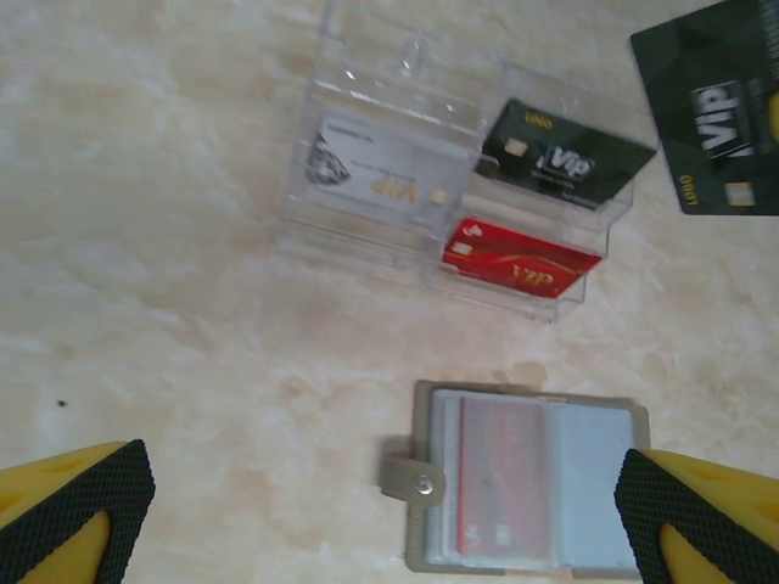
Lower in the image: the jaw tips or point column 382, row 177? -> The jaw tips are lower in the image.
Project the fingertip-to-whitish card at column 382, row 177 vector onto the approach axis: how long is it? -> Looking down the gripper's axis, the fingertips are behind the whitish card at column 382, row 177 by 21 centimetres.
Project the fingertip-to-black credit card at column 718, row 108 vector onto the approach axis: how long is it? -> Looking down the gripper's axis, the fingertips are behind the black credit card at column 718, row 108 by 13 centimetres.
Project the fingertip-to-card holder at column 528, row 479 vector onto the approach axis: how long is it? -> Looking down the gripper's axis, the fingertips are behind the card holder at column 528, row 479 by 14 centimetres.
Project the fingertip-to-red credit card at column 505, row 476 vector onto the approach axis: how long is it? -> Looking down the gripper's axis, the fingertips are behind the red credit card at column 505, row 476 by 14 centimetres.
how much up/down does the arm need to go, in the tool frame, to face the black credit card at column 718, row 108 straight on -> To line the gripper up with the black credit card at column 718, row 108 in its own frame, it must move 6 centimetres up.
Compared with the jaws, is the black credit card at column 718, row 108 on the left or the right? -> To grasp the black credit card at column 718, row 108, the jaws have to slide right.
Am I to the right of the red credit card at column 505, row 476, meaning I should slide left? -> no
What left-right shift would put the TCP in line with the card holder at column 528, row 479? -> The lateral shift required before the jaws line up with the card holder at column 528, row 479 is 9 centimetres to the right.
